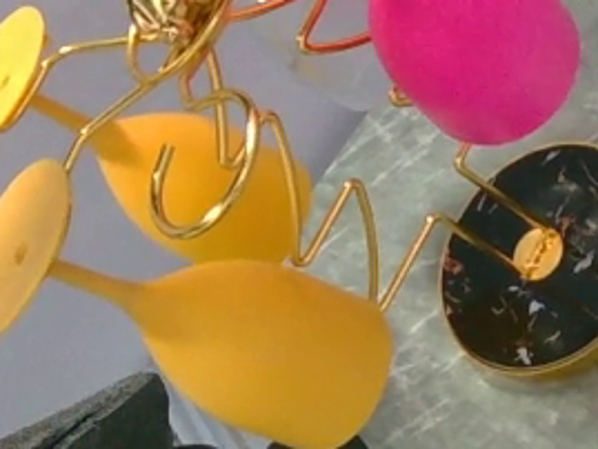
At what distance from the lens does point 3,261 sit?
13.81 inches

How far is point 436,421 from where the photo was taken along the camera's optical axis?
0.557 metres

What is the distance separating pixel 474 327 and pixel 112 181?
0.757ft

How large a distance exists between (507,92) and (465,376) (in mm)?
271

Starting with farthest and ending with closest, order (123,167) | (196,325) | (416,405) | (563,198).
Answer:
(416,405) > (563,198) > (123,167) > (196,325)

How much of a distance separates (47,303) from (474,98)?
1.651ft

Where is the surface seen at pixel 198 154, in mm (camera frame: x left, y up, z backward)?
(49, 35, -470)

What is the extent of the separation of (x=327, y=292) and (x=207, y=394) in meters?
0.070

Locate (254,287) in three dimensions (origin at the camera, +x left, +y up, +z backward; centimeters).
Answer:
(1.8, -2.8, -38.4)

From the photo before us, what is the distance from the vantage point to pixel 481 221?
570 millimetres

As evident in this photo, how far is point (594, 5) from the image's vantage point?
1.974 ft

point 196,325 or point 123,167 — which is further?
point 123,167

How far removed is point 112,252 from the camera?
747 mm

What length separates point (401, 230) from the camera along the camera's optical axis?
65.1 cm

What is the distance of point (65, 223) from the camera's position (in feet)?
1.064

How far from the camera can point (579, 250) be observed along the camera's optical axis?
0.503 m

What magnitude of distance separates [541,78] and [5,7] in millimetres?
424

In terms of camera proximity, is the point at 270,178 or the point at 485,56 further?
the point at 270,178

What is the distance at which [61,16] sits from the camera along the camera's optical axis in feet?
2.122

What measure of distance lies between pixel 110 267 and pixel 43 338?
8.0 centimetres

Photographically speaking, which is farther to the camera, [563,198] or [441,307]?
[441,307]

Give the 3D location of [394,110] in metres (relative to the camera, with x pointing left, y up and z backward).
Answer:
(-0.079, 0.092, -0.713)

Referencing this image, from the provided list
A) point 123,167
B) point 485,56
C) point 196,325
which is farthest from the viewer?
point 123,167
